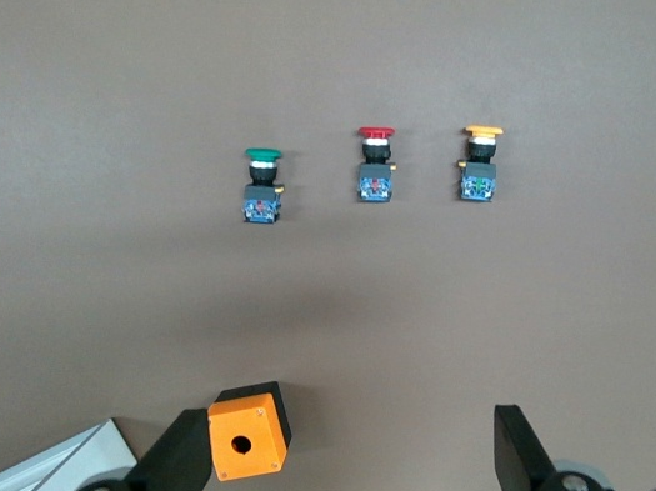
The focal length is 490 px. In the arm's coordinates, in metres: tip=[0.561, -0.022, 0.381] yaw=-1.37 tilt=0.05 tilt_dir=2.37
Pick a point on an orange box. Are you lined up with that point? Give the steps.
Orange box: at (246, 435)
Spot straight below the gripper: (385, 242)
Error right in the picture ≈ -0.151 m
Error up in the picture ≈ -0.199 m
Picture right, in the arm's axes = (cos(yaw), sin(yaw)) = (cos(-1.37), sin(-1.37)) = (0.199, -0.980)
Picture up, in the arm's axes = (-sin(yaw), cos(yaw)) = (0.980, 0.199)
Move = error right × picture right + error up × picture up = -0.151 × (0.199, -0.980) + (-0.199) × (0.980, 0.199) = (-0.225, 0.108) m
New position = tip + move = (0.561, -0.022) + (-0.225, 0.108) = (0.336, 0.086) m
Length of the move = √((-0.225)² + 0.108²) = 0.250 m
Lined up (within 0.02 m)? 0.250 ≥ 0.02, so no
